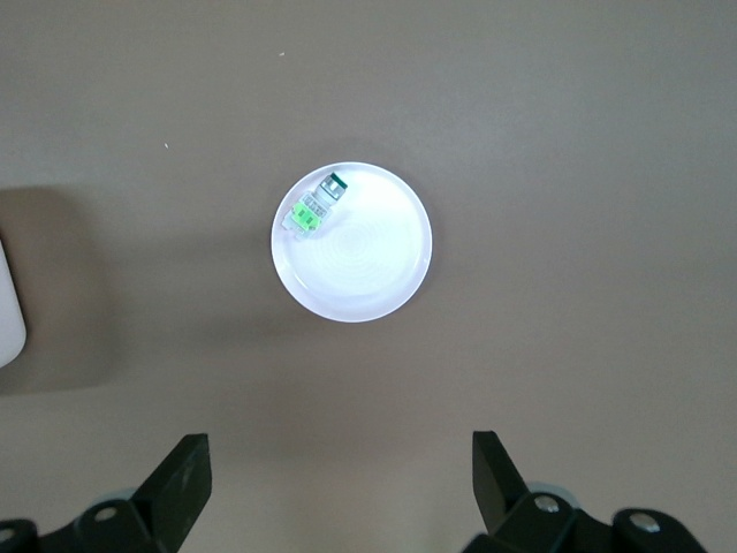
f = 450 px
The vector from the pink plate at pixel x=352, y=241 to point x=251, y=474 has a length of 34.3cm.
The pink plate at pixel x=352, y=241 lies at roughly 52.2cm from the camera.
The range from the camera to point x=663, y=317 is 53.7cm.
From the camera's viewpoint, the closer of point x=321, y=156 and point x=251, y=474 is point x=321, y=156.
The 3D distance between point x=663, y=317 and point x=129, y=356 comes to 66.4cm.
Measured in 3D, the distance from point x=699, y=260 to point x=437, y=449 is 39.3cm.
